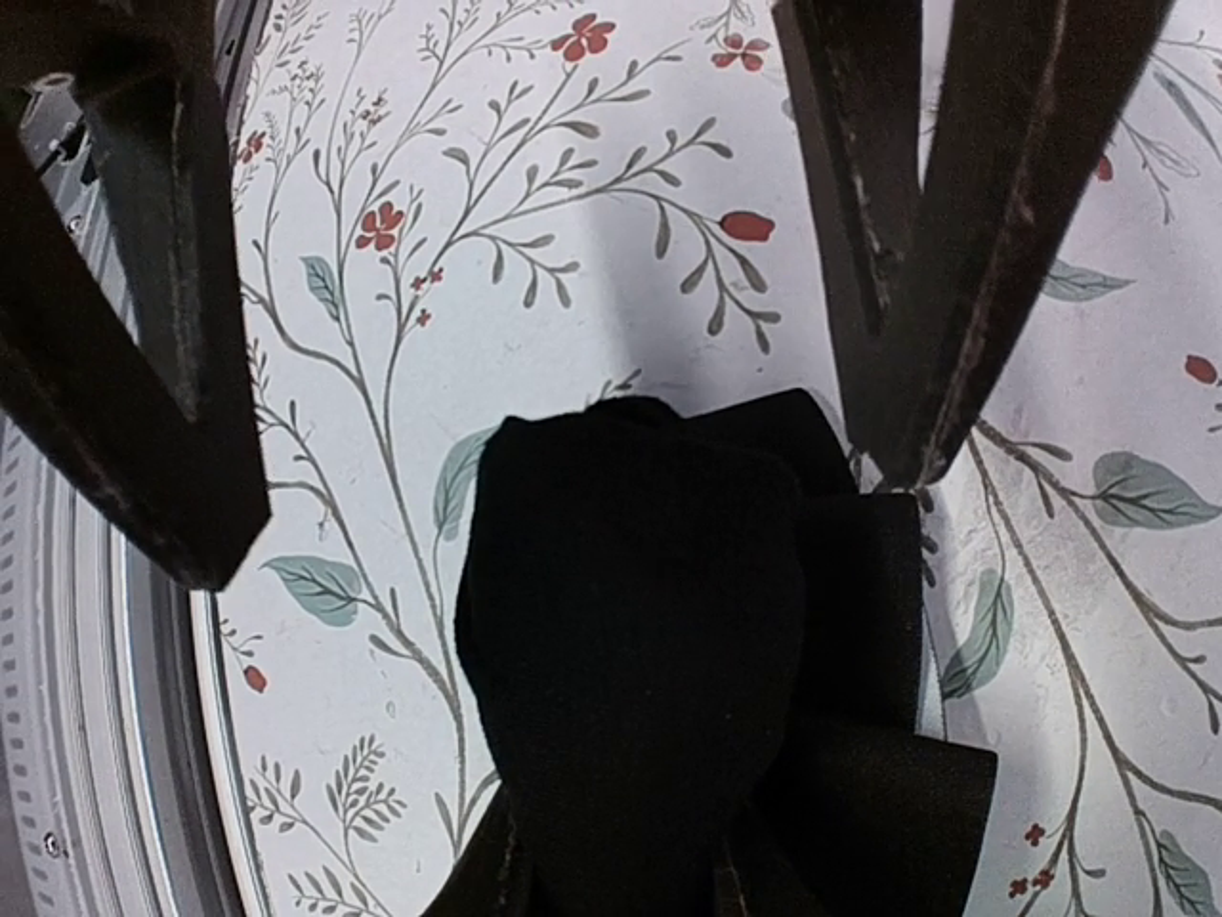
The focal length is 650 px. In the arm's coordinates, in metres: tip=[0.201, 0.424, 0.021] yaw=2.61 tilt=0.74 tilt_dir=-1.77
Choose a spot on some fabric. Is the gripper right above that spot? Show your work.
Fabric: at (739, 759)
Where the gripper would land: (622, 786)
Offset right in the picture ≈ 0.020 m
Offset up in the picture ≈ 0.009 m
Picture right, in the arm's axes = (cos(yaw), sin(yaw)) = (cos(2.61), sin(2.61)) = (-0.862, 0.507)
Picture up, in the arm's axes = (-sin(yaw), cos(yaw)) = (-0.507, -0.862)
Move = offset right × picture right + offset up × picture up = 0.020 × (-0.862, 0.507) + 0.009 × (-0.507, -0.862) = (-0.022, 0.002) m
Target = tip + move = (0.201, 0.424) + (-0.022, 0.002) = (0.179, 0.426) m
Distance to move = √((-0.022)² + 0.002²) = 0.022 m
Lined up (within 0.02 m)? 0.022 ≥ 0.02, so no
